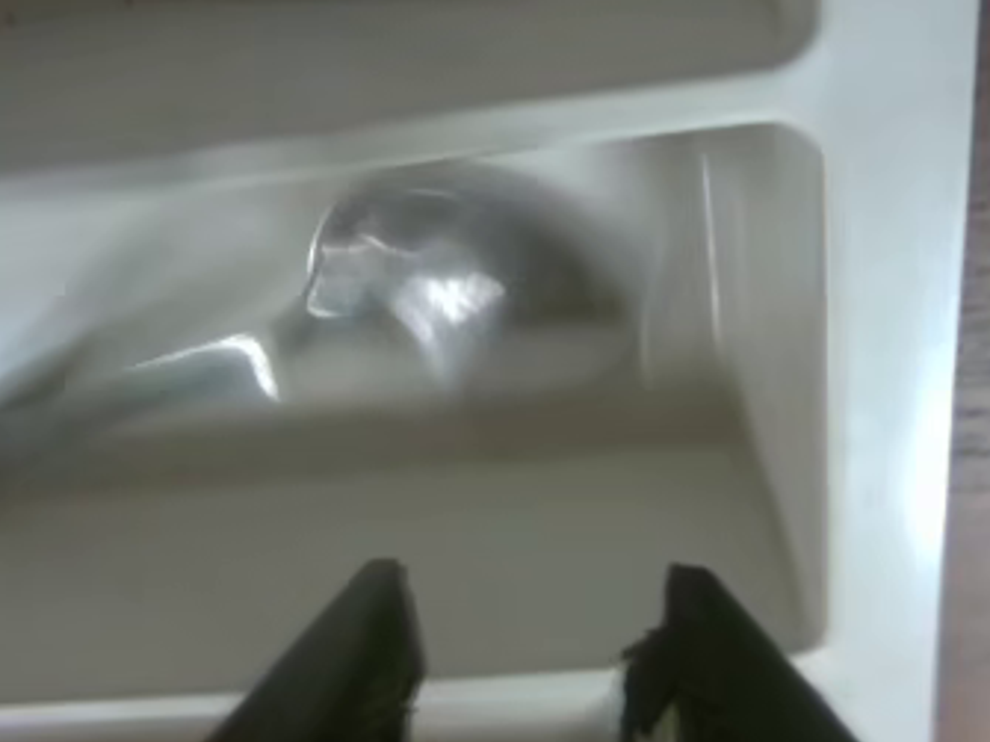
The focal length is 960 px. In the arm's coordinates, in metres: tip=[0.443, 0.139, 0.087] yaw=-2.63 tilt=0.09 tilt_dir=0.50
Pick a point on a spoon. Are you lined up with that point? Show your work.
Spoon: pixel (450, 264)
Going straight down, the gripper lands at: (573, 244)
Gap right in the picture ≈ -0.023 m
Gap up in the picture ≈ -0.004 m
Picture right, in the arm's axes = (cos(yaw), sin(yaw)) = (cos(-2.63), sin(-2.63)) = (-0.872, -0.490)
Picture up, in the arm's axes = (-sin(yaw), cos(yaw)) = (0.490, -0.872)
Move = gap right * picture right + gap up * picture up = -0.023 * (-0.872, -0.490) + (-0.004) * (0.490, -0.872) = (0.018, 0.015) m
Goal = tip + move = (0.443, 0.139) + (0.018, 0.015) = (0.461, 0.154) m
Distance to move = sqrt(0.018^2 + 0.015^2) = 0.023 m
Lined up (within 0.02 m)? 0.023 >= 0.02, so no
